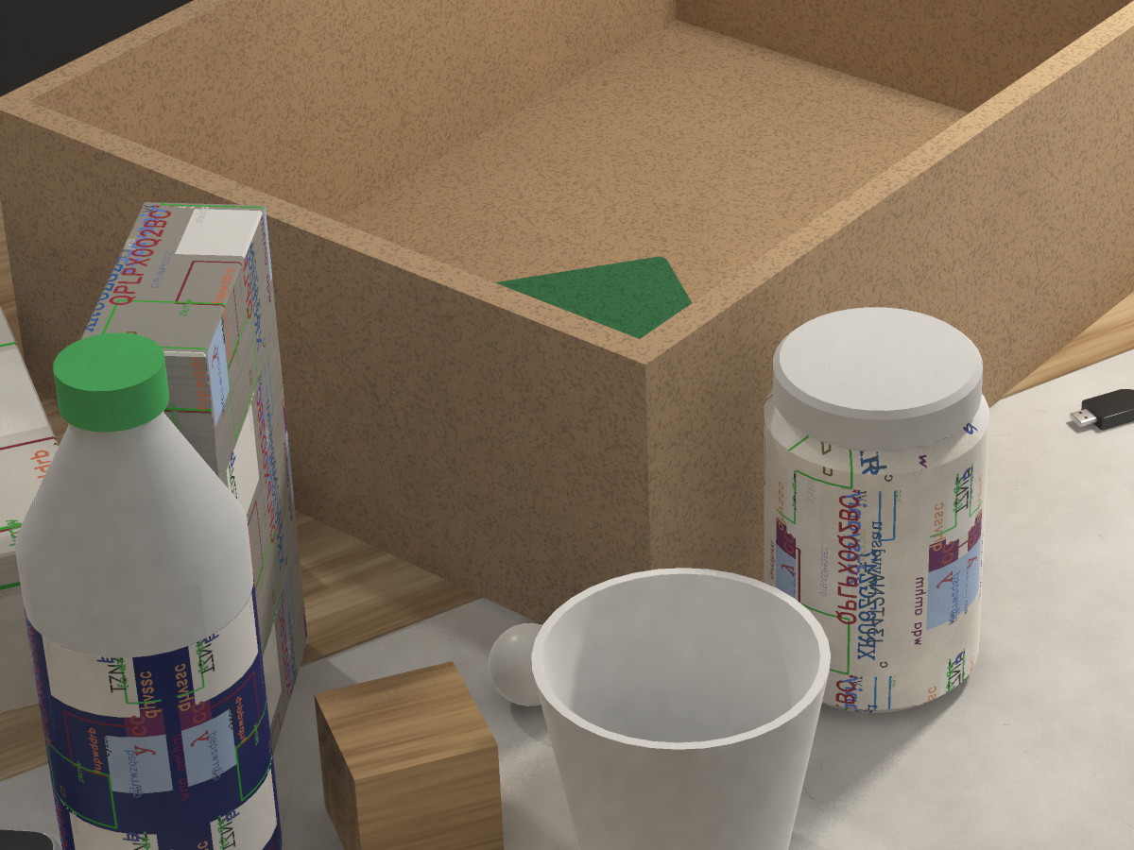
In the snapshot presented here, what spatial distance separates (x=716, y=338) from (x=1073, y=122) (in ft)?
0.71

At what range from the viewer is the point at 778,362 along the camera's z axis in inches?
38.39

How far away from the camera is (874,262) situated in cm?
105.8

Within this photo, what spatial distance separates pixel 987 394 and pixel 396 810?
1.073 feet

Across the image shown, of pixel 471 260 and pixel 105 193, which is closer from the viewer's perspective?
pixel 105 193

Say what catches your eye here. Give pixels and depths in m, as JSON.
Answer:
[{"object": "block", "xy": [409, 764], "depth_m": 0.930}, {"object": "plug", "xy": [1107, 410], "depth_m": 1.148}]

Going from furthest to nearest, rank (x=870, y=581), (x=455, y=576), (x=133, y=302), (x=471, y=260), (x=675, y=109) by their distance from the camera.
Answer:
1. (x=675, y=109)
2. (x=471, y=260)
3. (x=455, y=576)
4. (x=870, y=581)
5. (x=133, y=302)

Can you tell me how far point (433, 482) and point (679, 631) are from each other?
13.8 cm

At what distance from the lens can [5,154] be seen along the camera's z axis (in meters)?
1.14

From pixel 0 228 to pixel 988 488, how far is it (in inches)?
17.20

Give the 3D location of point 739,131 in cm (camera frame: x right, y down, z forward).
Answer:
(7.3, -12.5, 134.3)

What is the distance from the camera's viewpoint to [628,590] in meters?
0.95

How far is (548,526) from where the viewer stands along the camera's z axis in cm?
103.2

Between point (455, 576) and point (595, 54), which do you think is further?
point (595, 54)

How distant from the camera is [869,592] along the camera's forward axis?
98.1 centimetres

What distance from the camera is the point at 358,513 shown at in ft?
3.60

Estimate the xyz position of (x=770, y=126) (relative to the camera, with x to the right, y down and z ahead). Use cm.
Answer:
(8.7, -12.8, 134.6)

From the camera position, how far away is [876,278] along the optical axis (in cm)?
106.3
